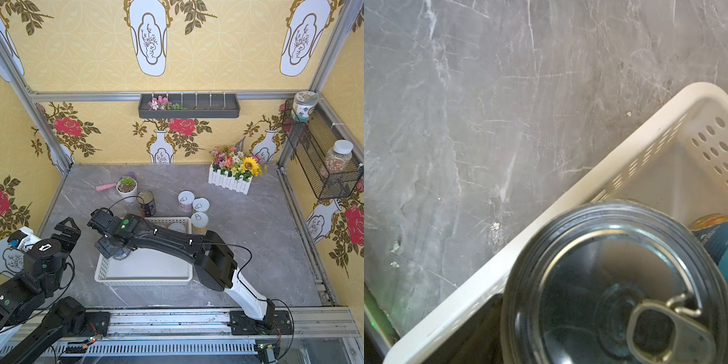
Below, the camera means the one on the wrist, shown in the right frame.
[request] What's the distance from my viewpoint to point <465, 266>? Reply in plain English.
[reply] Point <465, 266> sits about 24.6 centimetres away.
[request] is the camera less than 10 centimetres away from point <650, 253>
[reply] yep
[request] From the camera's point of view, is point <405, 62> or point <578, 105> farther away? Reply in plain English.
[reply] Point <405, 62>, it's more distant.
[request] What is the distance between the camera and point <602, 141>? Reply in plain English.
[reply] About 22.1 centimetres from the camera.
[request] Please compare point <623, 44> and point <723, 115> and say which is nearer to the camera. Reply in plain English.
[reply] Going with point <723, 115>.
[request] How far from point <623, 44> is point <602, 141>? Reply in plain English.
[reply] 9.7 centimetres or so.
